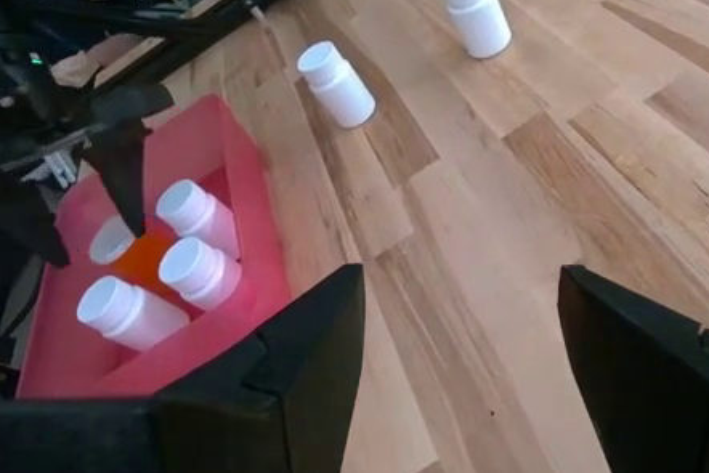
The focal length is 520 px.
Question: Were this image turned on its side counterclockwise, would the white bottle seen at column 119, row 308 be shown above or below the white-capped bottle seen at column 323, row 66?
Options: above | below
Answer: below

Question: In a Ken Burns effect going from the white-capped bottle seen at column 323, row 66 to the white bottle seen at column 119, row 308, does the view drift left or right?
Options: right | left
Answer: left

